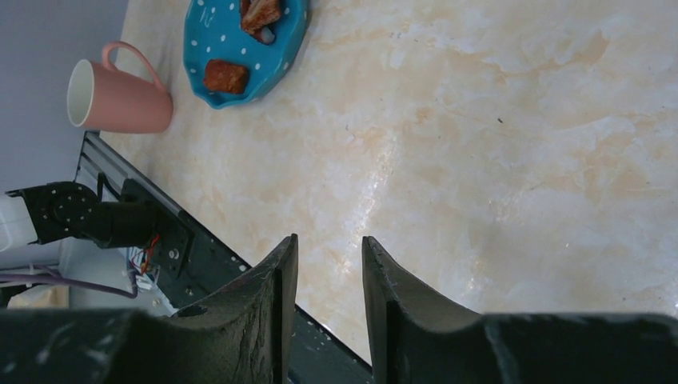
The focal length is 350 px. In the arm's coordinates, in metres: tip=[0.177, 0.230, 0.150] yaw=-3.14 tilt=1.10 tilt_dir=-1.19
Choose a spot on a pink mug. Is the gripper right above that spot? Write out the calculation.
Pink mug: pixel (118, 103)
Where the gripper would land: (439, 237)
Offset right in the picture ≈ -0.365 m
Offset up in the picture ≈ 0.159 m
Picture right, in the arm's axes = (cos(yaw), sin(yaw)) = (cos(-3.14), sin(-3.14)) = (-1.000, -0.002)
Picture up, in the arm's axes = (-sin(yaw), cos(yaw)) = (0.002, -1.000)
Move = offset right × picture right + offset up × picture up = -0.365 × (-1.000, -0.002) + 0.159 × (0.002, -1.000) = (0.365, -0.158) m
Target = tip + move = (0.177, 0.230) + (0.365, -0.158) = (0.542, 0.072) m
Length of the move = √(0.365² + (-0.158)²) = 0.398 m
Lined up (within 0.02 m)? 0.398 ≥ 0.02, so no
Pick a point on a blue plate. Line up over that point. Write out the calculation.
Blue plate: pixel (215, 38)
Where the gripper would land: (439, 237)
Offset right in the picture ≈ -0.262 m
Offset up in the picture ≈ 0.237 m
Picture right, in the arm's axes = (cos(yaw), sin(yaw)) = (cos(-3.14), sin(-3.14)) = (-1.000, -0.002)
Picture up, in the arm's axes = (-sin(yaw), cos(yaw)) = (0.002, -1.000)
Move = offset right × picture right + offset up × picture up = -0.262 × (-1.000, -0.002) + 0.237 × (0.002, -1.000) = (0.262, -0.236) m
Target = tip + move = (0.177, 0.230) + (0.262, -0.236) = (0.439, -0.006) m
Length of the move = √(0.262² + (-0.236)²) = 0.353 m
Lined up already (within 0.02 m)? 0.353 ≥ 0.02, so no
